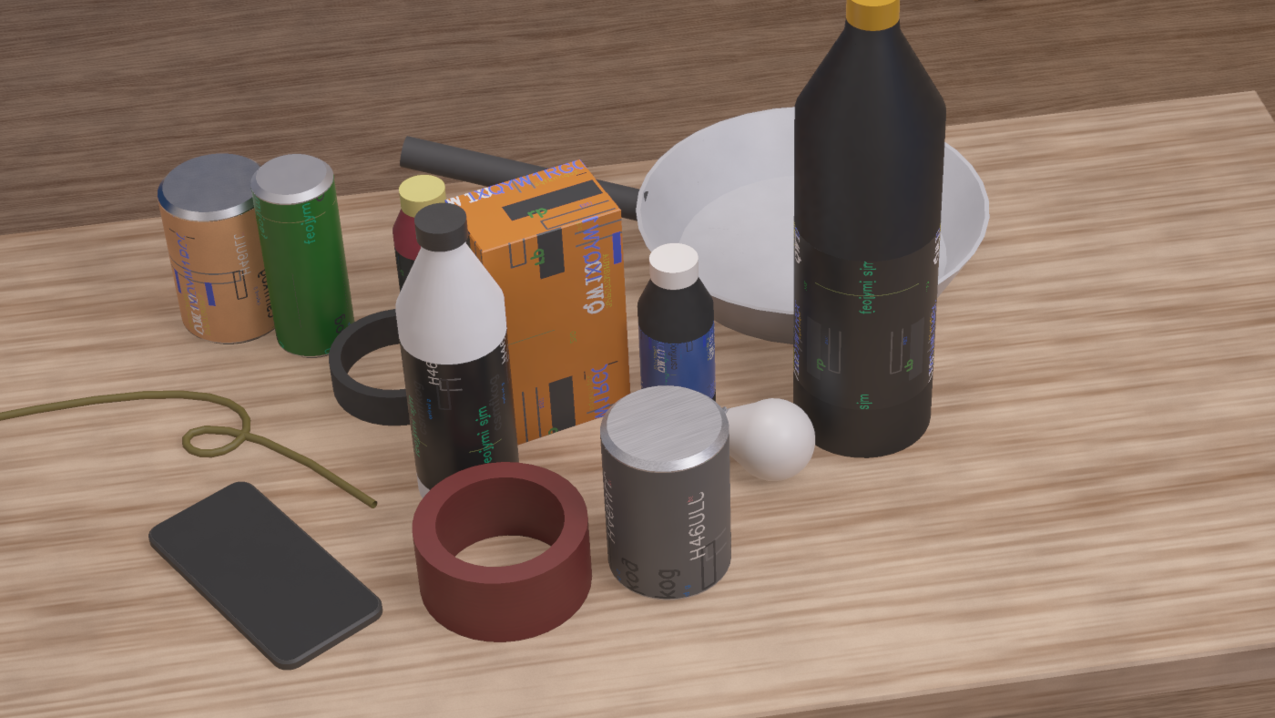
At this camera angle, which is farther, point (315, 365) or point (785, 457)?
point (315, 365)

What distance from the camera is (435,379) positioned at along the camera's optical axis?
56.64 inches

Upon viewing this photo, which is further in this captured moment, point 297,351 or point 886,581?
point 297,351

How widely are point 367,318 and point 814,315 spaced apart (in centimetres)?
32.0

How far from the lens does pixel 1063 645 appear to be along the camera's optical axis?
4.611 ft

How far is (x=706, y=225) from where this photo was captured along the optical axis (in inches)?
67.81

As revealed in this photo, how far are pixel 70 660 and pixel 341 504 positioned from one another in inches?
7.62

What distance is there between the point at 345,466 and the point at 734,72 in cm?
156.2

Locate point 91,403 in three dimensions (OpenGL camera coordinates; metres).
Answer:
(-0.357, -0.029, -1.600)

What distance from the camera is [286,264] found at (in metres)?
1.58

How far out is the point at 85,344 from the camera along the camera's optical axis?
165.2cm

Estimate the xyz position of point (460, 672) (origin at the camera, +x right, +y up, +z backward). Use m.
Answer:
(-0.102, -0.180, -1.407)

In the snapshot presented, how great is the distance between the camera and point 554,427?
1560 millimetres

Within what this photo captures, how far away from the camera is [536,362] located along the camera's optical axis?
1.52 meters

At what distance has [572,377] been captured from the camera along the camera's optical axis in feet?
5.06

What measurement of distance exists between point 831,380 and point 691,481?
0.16m

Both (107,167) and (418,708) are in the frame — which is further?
(107,167)
